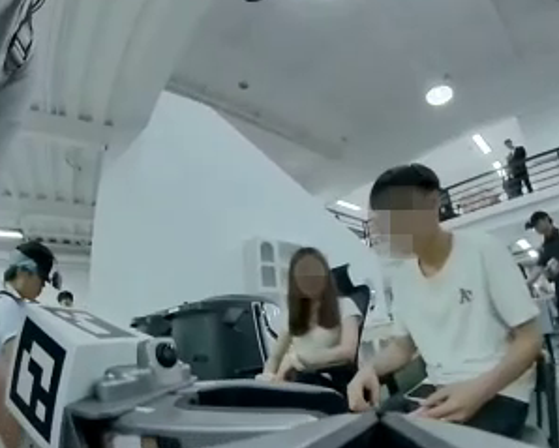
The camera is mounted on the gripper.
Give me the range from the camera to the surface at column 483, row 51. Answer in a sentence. It's 4.27 metres away.
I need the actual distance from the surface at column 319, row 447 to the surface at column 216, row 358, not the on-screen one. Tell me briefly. Close to 1.66 metres.
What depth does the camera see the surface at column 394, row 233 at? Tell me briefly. About 0.73 metres from the camera.
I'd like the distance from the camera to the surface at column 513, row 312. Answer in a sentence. It's 0.48 metres away.
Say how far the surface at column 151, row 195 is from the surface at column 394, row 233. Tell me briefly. 2.67 metres or so.
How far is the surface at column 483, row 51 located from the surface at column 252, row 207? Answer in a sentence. My estimate is 5.25 metres.
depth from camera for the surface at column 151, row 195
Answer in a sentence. It's roughly 2.87 metres from the lens.
